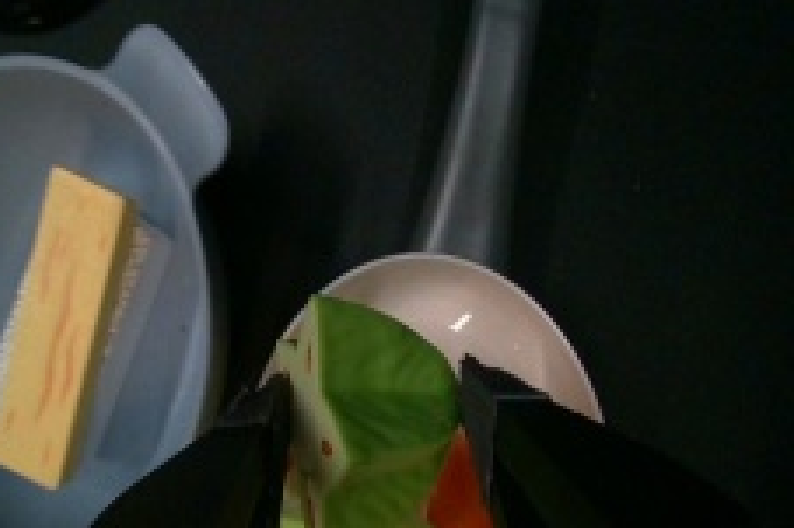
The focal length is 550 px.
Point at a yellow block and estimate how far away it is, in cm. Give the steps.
Position in the image: (54, 323)
Edge pixels: (16, 317), (100, 341)
Size in the image = sqrt((100 - 16)^2 + (341 - 317)^2) = 87 px
Physical size ≈ 2.7 cm
Depth = focal length * physical size / size in the image = 550 * 2.7 / 87 = 17.1 cm
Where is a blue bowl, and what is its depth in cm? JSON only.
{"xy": [5, 183], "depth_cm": 18.3}
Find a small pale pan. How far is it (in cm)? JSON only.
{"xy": [533, 340], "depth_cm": 17.4}
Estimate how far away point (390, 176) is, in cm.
19.2
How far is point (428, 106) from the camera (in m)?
0.191
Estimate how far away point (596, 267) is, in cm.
18.4
